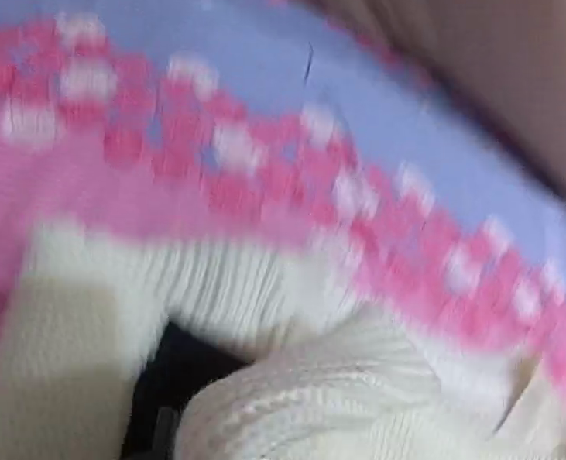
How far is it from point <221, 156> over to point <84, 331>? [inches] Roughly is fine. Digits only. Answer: 7
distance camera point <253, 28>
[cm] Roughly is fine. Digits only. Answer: 40
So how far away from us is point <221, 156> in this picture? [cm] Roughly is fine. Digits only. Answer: 29
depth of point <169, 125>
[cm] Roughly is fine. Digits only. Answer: 28
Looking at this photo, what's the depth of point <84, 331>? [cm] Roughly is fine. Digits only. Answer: 14
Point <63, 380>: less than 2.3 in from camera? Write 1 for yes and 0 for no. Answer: 0
